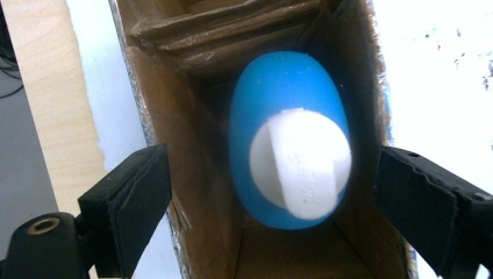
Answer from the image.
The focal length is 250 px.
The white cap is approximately 1.2in in width.
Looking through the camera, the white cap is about 2.9in away.
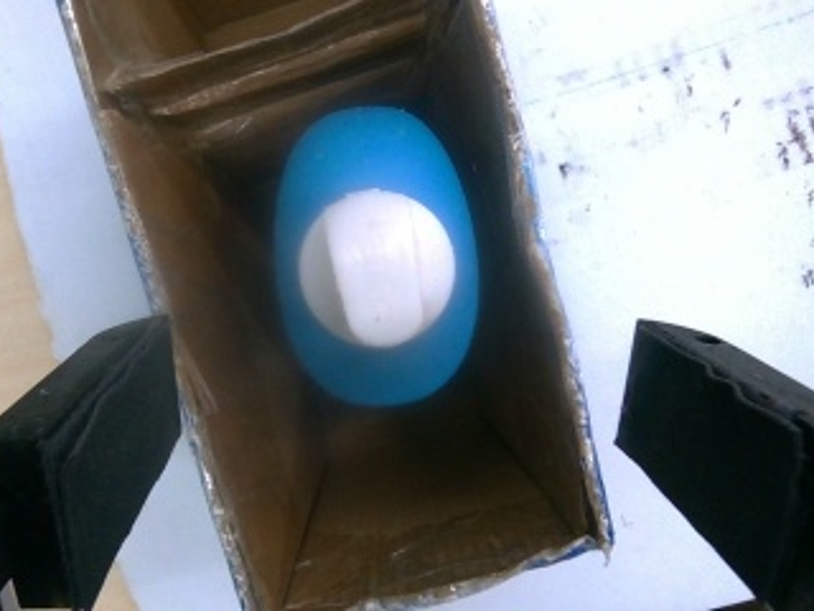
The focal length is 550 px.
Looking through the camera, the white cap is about 4.3in away.
